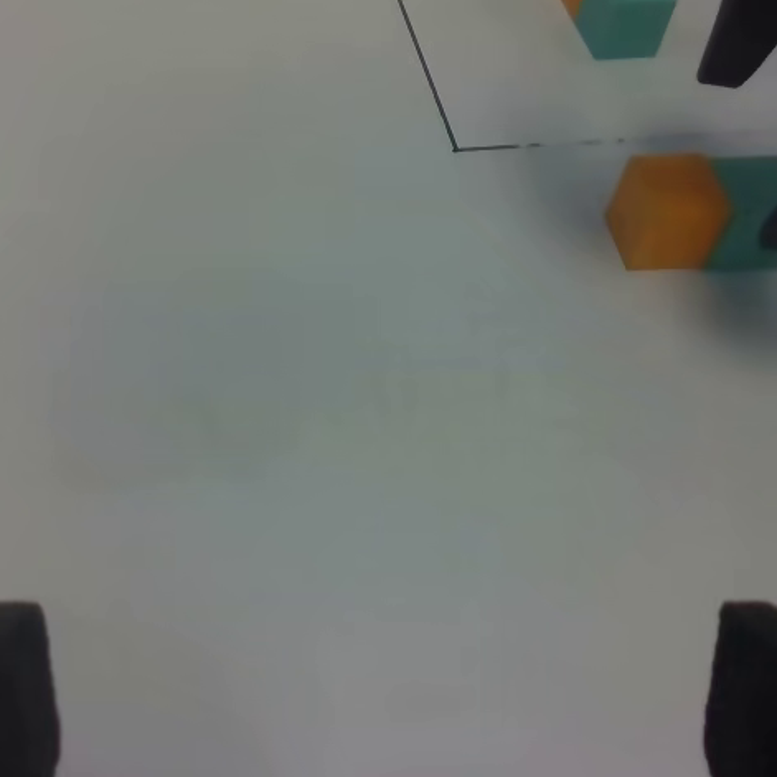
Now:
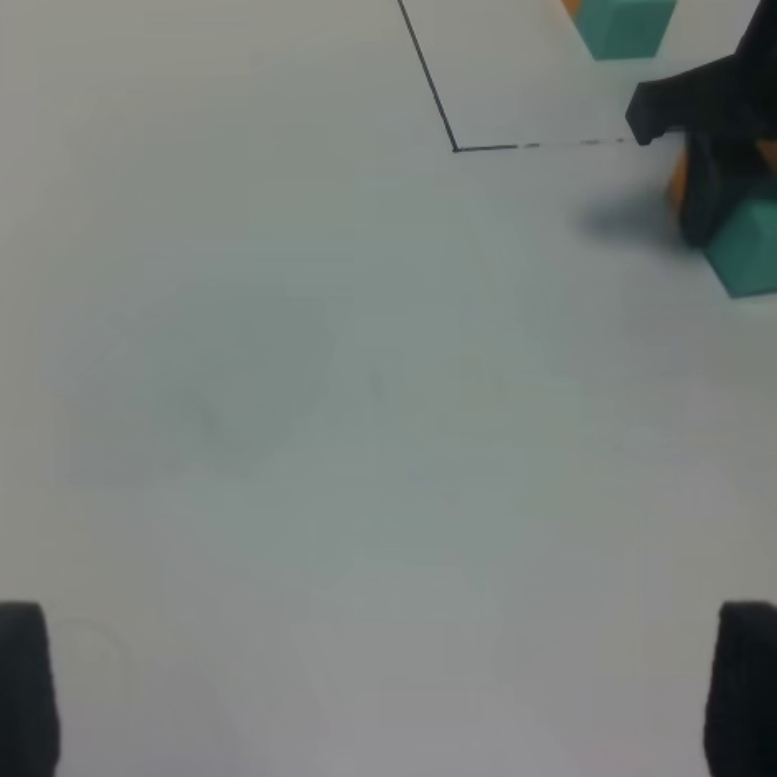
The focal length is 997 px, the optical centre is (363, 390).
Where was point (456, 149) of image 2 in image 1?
[456, 149]
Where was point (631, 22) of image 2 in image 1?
[631, 21]
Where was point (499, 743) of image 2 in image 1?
[496, 745]
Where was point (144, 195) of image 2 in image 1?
[143, 195]
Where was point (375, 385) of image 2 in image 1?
[373, 385]
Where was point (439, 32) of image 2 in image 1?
[439, 31]
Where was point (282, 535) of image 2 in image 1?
[280, 536]
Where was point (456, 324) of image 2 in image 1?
[455, 324]
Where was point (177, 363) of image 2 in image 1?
[175, 364]
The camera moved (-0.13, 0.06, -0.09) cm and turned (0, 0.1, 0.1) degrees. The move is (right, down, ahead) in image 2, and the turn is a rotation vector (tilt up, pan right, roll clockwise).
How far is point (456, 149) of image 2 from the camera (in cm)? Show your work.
In image 1: (456, 149)
Lens distortion: small
With the camera's turn undone = (456, 149) rotated by (0, -0.1, -0.1) degrees = (454, 149)
Disparity in x = 454 - 456 = -2 px, too small to triangulate
Depth ≈ 53.4 cm
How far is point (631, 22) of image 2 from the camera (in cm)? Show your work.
In image 1: (631, 21)
Lens distortion: small
With the camera's turn undone = (631, 21) rotated by (0, -0.1, -0.1) degrees = (628, 21)
Disparity in x = 628 - 631 = -3 px, too small to triangulate
Depth ≈ 57.6 cm
